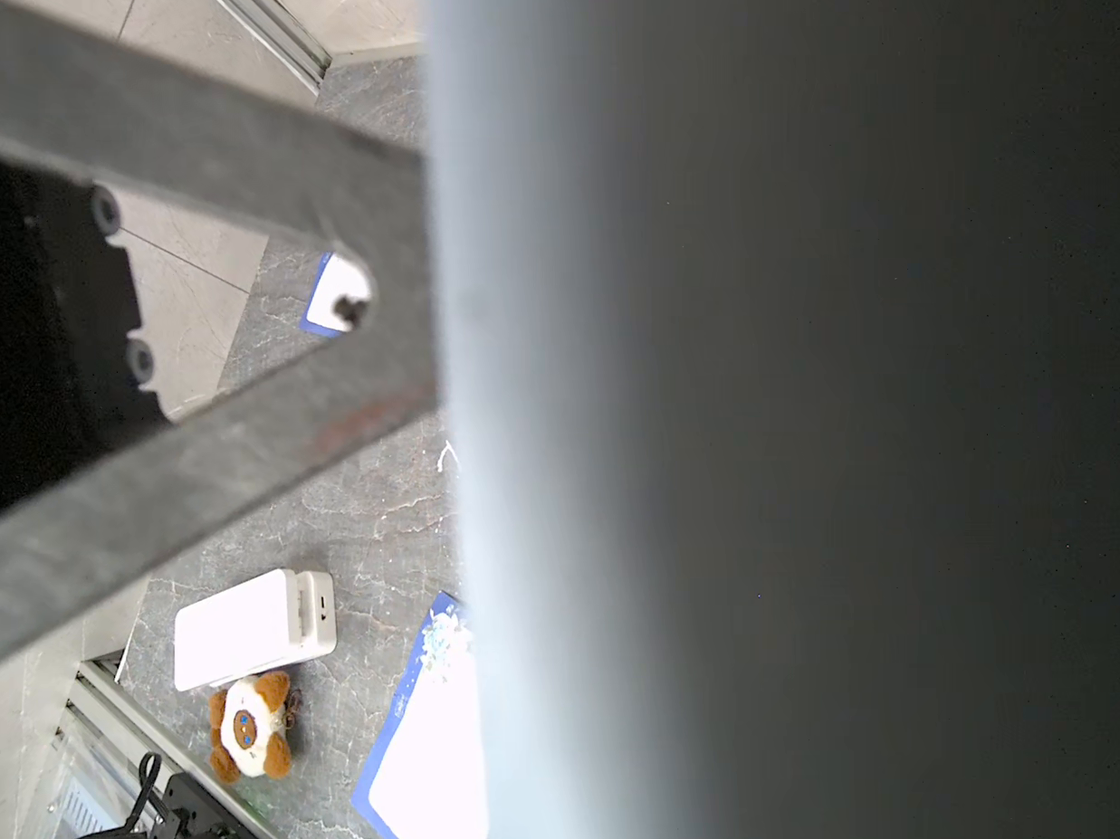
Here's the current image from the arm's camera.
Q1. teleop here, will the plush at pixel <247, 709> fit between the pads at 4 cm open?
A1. No.

